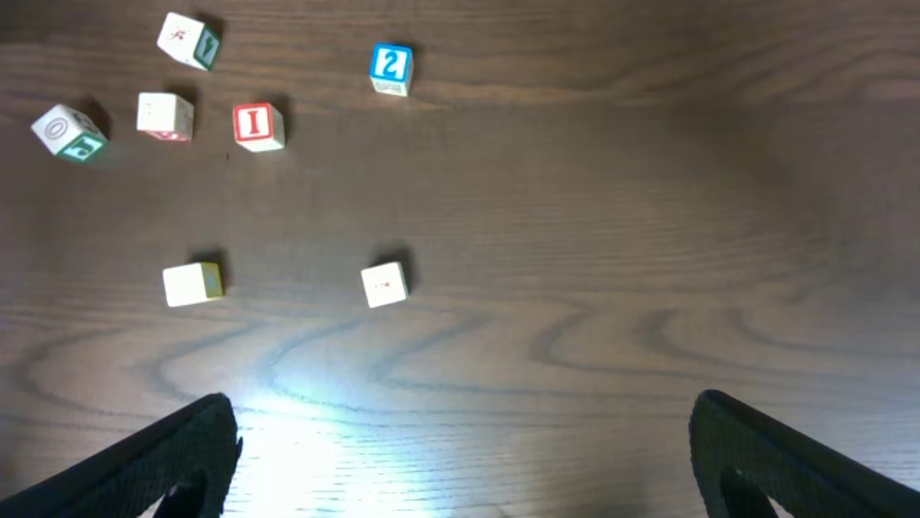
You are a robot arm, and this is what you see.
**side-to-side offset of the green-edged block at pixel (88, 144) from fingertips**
It comes to 30.8 cm to the left.

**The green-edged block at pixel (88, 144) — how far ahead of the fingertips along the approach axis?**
31.5 cm more.

